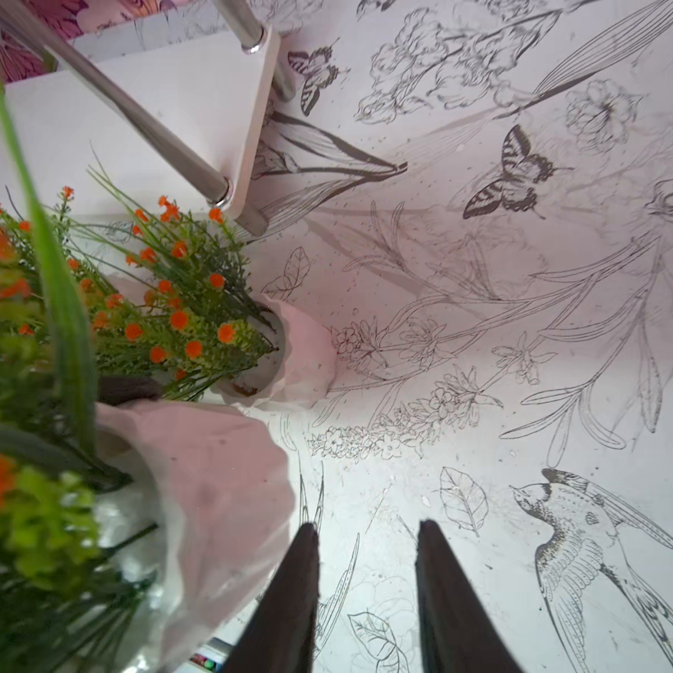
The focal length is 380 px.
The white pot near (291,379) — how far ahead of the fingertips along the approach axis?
Approx. 180 mm
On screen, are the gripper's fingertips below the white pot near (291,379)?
Yes
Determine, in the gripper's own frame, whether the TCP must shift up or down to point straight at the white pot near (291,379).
Down
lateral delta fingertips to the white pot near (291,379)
Left: 58 mm
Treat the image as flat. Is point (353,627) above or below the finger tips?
Below
